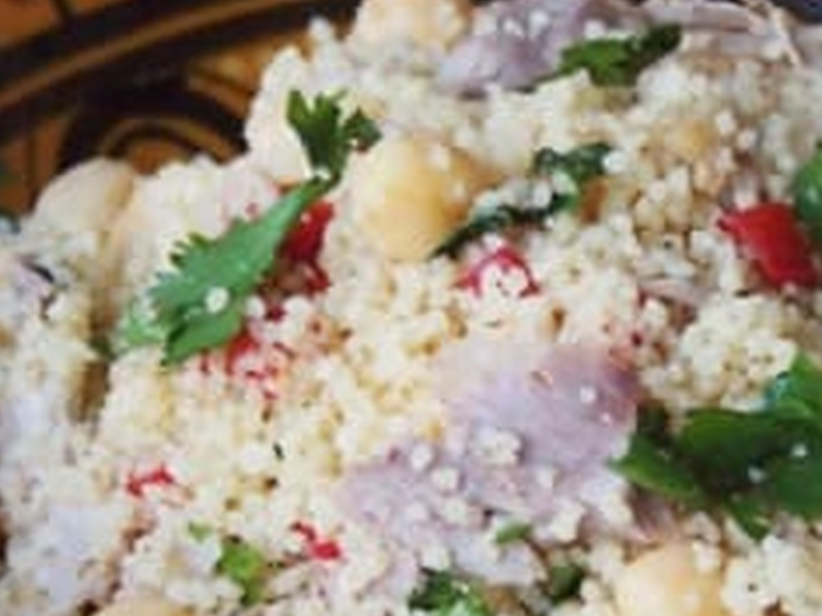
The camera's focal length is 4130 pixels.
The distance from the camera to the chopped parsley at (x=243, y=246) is 398 mm.
